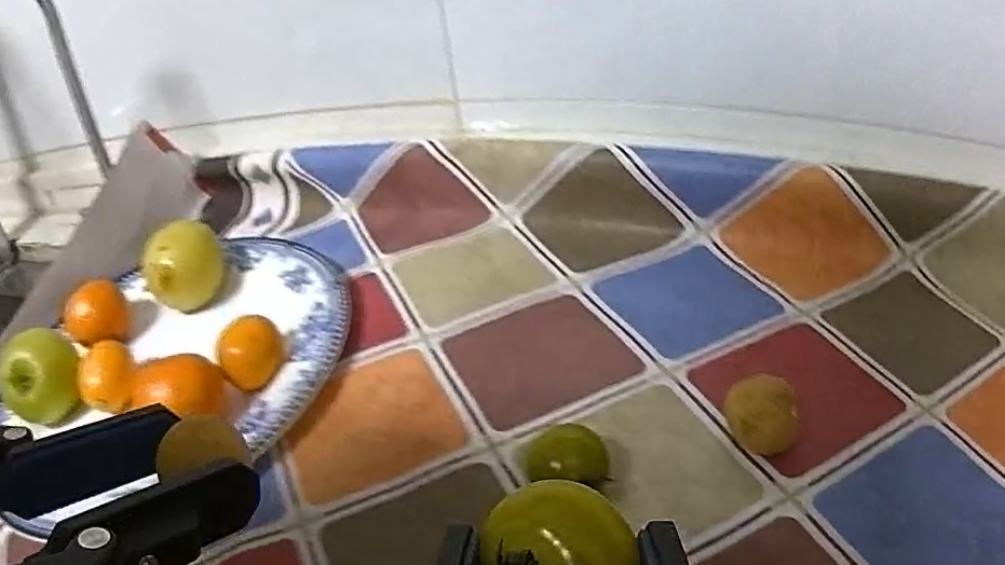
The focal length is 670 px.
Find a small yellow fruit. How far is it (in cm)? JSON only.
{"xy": [761, 411], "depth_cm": 22.0}
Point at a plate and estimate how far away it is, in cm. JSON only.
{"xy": [275, 279], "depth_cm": 33.3}
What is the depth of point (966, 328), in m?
0.271
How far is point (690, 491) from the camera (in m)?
0.223
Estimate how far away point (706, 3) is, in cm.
29.2
